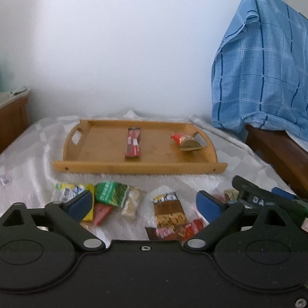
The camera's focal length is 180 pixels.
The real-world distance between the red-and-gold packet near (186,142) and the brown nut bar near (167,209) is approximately 7.7 in.
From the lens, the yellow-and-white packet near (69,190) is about 10.7 in away.
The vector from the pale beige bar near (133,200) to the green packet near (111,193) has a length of 1.5 in.
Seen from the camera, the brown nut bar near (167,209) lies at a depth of 10.9 in.
